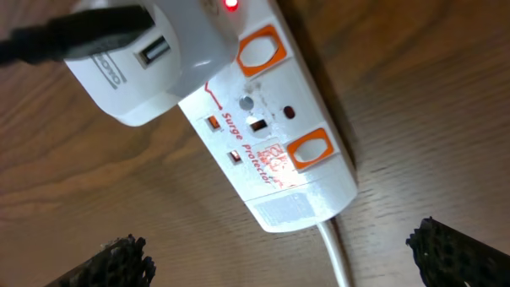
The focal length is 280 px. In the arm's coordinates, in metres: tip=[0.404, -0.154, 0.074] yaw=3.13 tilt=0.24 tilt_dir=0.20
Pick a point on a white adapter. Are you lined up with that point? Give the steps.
White adapter: pixel (218, 53)
Going straight down, the gripper lands at: (295, 163)
Offset right in the picture ~ -0.027 m
Offset up in the picture ~ 0.060 m
Picture right, in the arm's axes = (cos(yaw), sin(yaw)) = (cos(3.13), sin(3.13)) = (-1.000, 0.012)
Picture up, in the arm's axes = (-sin(yaw), cos(yaw)) = (-0.012, -1.000)
Move = offset right * picture right + offset up * picture up = -0.027 * (-1.000, 0.012) + 0.060 * (-0.012, -1.000) = (0.026, -0.060) m
Goal = tip + move = (0.404, -0.154) + (0.026, -0.060) = (0.430, -0.214) m
Distance to move = sqrt(0.026**2 + (-0.060)**2) = 0.065 m
Lined up (within 0.02 m)? 0.065 >= 0.02, so no
